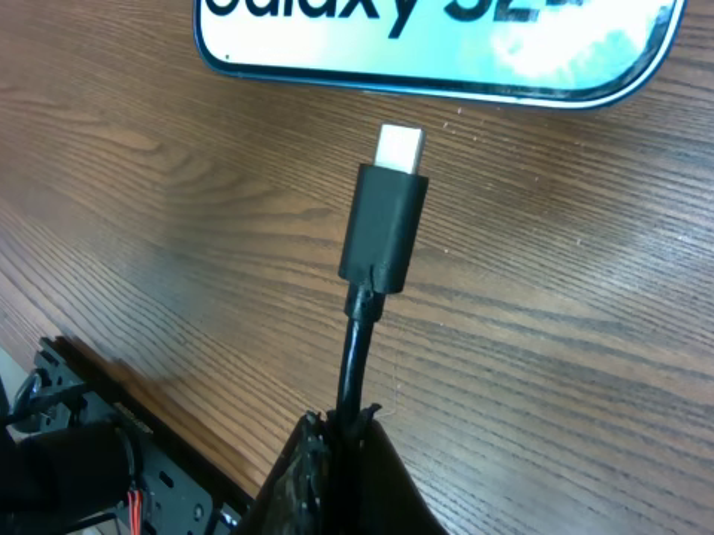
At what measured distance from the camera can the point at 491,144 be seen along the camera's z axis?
0.265 meters

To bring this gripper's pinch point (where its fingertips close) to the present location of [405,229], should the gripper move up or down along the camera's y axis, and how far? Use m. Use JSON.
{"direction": "up", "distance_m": 0.041}

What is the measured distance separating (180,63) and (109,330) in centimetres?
23.6

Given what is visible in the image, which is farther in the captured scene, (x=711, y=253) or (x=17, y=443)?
(x=17, y=443)

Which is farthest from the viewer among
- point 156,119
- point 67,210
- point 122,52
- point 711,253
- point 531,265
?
point 67,210

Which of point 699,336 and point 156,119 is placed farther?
point 156,119

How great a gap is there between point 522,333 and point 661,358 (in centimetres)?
6.2

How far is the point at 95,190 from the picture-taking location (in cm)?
44.0

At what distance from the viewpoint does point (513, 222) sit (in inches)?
10.08

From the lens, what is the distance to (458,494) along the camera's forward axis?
10.31 inches

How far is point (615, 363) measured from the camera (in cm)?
23.0

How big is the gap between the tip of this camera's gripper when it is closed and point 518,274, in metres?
0.183

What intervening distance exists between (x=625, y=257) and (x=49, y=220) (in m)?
0.501

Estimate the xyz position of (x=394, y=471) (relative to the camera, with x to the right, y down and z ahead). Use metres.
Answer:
(0.005, 0.029, 0.070)

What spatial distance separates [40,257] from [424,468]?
43.0 cm

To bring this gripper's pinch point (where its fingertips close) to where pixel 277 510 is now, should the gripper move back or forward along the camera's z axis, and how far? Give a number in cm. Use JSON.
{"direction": "back", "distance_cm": 3.5}

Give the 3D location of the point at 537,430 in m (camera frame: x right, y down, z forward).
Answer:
(0.091, 0.082, 0.244)

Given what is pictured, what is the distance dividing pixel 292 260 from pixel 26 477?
0.196m

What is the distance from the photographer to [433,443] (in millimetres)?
270

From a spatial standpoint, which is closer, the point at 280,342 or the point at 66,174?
the point at 280,342

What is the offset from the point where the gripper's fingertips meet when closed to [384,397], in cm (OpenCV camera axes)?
(1.7, 4.3, 19.2)

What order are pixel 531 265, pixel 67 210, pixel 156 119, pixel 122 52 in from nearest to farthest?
pixel 531 265, pixel 156 119, pixel 122 52, pixel 67 210

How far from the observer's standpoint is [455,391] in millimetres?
266

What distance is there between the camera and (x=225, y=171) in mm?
361

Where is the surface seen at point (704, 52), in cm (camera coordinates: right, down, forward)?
(15.9, -9.8, 21.9)

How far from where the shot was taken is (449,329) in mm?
270

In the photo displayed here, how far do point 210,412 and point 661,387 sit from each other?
0.286 metres
